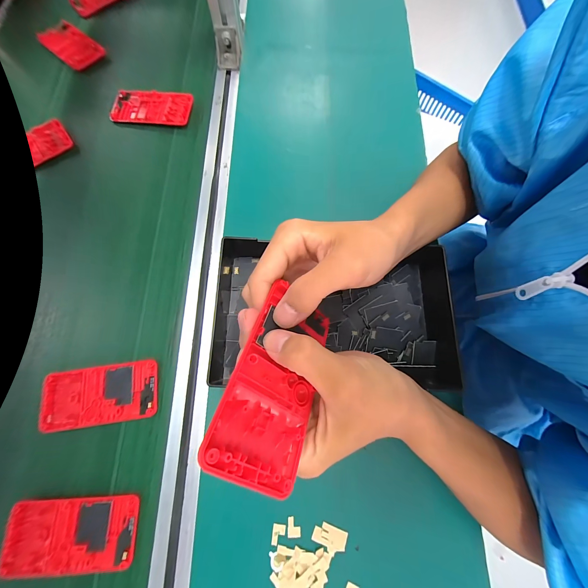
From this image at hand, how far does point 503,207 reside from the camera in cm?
26.2

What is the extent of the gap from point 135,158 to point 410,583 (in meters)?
1.000

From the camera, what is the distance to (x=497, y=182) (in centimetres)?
24.6

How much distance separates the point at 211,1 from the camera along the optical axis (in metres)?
0.379

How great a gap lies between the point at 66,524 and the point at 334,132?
79.4cm

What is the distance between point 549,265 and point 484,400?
9.09 inches

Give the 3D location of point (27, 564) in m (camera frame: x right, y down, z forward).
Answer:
(-0.257, 0.261, 0.243)

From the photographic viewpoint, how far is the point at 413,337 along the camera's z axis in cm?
29.2

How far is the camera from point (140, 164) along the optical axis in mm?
448

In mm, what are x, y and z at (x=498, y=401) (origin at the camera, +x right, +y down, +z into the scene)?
(264, 139, 325)

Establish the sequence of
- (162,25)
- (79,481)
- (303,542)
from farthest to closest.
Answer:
(79,481) > (162,25) > (303,542)

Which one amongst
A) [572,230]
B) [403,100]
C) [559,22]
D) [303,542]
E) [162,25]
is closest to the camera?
[572,230]

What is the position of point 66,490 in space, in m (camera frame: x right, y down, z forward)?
(-0.717, 0.618, 0.793)

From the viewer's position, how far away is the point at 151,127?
39.3cm

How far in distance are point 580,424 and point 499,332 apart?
0.271 feet

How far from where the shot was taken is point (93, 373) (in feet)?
0.946

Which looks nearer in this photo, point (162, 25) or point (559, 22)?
point (559, 22)

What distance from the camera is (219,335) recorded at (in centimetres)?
29.7

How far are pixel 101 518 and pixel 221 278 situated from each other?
27.3 cm

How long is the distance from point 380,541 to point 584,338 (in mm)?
709

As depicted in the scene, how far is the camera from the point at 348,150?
0.666 meters

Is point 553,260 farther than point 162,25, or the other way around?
point 162,25

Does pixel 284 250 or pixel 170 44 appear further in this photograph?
pixel 170 44
